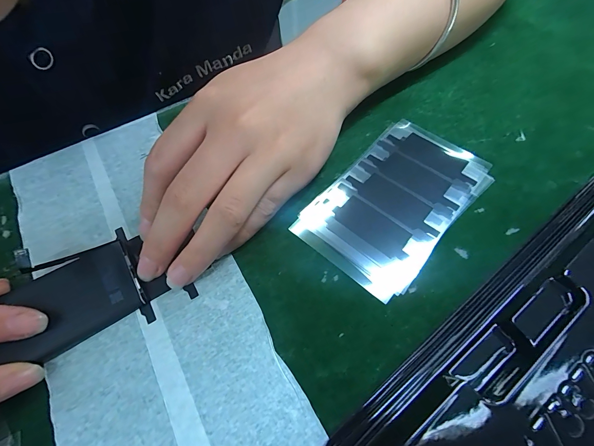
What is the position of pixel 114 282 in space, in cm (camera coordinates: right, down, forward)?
(-8.7, 2.8, 13.8)

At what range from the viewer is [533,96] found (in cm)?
20.0

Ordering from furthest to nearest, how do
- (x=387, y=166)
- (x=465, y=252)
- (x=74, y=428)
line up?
(x=387, y=166), (x=465, y=252), (x=74, y=428)

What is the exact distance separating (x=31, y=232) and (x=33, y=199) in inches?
0.92

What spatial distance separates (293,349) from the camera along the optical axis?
4.90 inches

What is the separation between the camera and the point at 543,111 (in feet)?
0.629

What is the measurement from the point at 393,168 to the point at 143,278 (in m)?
0.147

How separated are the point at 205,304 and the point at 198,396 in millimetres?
38

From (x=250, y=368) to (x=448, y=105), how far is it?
0.658 ft

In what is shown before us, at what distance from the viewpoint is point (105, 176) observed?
0.576 ft

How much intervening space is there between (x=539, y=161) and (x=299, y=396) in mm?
180

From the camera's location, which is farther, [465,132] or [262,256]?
[465,132]

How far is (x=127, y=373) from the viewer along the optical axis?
123 mm

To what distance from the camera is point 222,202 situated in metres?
0.126

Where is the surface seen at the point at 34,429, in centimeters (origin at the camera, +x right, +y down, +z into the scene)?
(-10.3, 8.1, 11.4)

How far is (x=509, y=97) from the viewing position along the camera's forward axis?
202mm

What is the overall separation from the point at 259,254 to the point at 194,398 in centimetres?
6.7

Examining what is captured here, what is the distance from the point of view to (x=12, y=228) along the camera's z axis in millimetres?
160

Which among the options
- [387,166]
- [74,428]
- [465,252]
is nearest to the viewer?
[74,428]

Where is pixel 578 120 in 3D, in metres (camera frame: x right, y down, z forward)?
(0.178, -0.065, 0.183)

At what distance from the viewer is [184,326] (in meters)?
0.132

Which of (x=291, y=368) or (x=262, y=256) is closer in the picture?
(x=291, y=368)

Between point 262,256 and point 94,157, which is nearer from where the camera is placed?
point 262,256
